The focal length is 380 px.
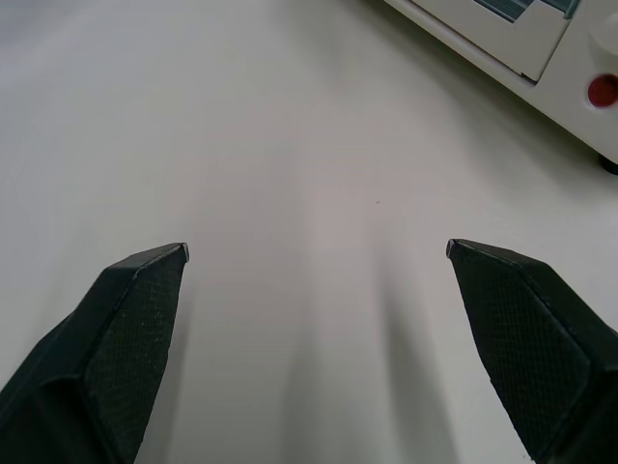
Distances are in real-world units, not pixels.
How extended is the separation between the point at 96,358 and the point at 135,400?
0.016 meters

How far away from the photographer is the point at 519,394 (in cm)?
7.1

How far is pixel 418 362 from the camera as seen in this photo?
13.0cm

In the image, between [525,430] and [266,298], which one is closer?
[525,430]

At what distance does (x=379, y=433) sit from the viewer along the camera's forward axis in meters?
0.116

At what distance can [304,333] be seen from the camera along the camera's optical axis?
0.446 feet

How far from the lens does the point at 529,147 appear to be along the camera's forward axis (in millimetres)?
190

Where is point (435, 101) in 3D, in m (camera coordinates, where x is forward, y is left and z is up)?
(0.213, -0.075, 0.072)

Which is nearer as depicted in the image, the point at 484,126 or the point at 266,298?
the point at 266,298

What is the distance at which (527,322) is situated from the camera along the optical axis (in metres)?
0.069

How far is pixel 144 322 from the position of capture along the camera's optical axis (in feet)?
0.243

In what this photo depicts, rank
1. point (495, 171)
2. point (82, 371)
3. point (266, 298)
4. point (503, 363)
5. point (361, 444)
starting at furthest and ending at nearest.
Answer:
1. point (495, 171)
2. point (266, 298)
3. point (361, 444)
4. point (503, 363)
5. point (82, 371)

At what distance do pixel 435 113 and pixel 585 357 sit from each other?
0.573ft

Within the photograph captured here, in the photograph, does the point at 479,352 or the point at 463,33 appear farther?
the point at 463,33

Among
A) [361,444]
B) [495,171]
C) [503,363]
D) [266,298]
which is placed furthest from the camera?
[495,171]

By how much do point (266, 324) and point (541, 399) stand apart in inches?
3.55

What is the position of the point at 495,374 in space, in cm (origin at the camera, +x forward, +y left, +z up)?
(7.9, -4.0, -3.0)

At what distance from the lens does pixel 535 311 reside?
0.218 feet

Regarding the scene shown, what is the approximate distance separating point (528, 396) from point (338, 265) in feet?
0.295

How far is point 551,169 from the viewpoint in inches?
7.17

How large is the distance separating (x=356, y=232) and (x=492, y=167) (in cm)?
7.9

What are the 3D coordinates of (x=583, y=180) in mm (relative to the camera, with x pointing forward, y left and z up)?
(177, -132, 24)

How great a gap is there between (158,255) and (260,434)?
2.59 inches
